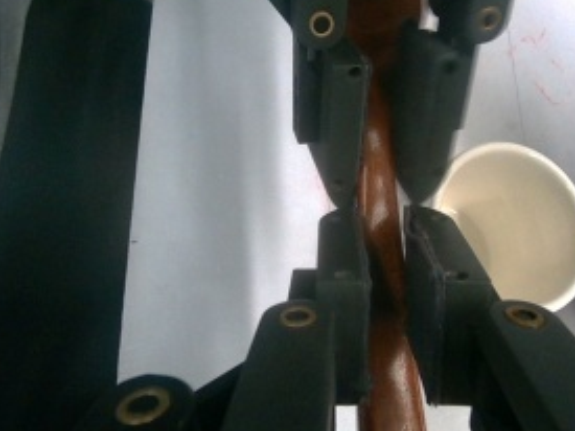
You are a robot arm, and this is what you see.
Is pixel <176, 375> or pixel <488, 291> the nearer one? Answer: pixel <488, 291>
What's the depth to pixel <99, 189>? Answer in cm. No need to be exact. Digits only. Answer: 28
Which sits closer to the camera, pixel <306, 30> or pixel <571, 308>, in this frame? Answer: pixel <306, 30>
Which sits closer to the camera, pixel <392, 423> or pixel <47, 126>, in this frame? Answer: pixel <392, 423>
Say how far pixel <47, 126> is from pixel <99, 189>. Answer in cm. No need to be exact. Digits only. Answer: 5
